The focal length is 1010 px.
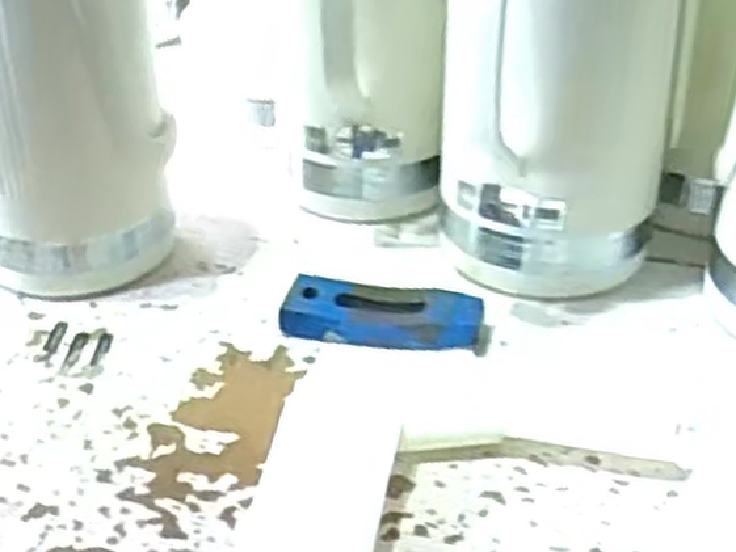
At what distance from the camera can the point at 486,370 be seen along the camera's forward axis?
2.182 ft

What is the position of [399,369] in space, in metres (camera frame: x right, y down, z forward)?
(0.020, 0.060, 0.654)

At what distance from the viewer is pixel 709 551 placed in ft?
1.775

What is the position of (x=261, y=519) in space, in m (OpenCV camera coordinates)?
(-0.058, 0.132, 0.545)

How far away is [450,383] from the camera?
64.6 centimetres

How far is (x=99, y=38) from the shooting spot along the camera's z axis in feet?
2.122

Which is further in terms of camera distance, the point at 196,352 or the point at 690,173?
the point at 690,173

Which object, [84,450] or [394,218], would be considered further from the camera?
[394,218]

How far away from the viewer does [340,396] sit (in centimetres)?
60.9

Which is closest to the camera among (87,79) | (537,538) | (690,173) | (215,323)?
(537,538)

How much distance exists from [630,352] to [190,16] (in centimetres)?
55.8

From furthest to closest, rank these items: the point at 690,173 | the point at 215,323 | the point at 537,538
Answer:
the point at 690,173
the point at 215,323
the point at 537,538

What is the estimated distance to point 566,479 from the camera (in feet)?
1.930

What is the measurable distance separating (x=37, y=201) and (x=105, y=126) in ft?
0.251

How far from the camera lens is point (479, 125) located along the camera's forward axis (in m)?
0.705

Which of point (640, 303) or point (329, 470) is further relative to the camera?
point (640, 303)

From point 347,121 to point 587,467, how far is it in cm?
32.9

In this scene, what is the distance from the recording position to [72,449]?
60.3 centimetres

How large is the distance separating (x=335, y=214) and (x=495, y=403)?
29.2cm

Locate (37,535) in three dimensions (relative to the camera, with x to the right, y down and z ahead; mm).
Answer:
(-181, 142, 541)

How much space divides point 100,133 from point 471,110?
257mm

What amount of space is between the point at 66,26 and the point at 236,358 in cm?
24.4

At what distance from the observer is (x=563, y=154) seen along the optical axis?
2.246ft
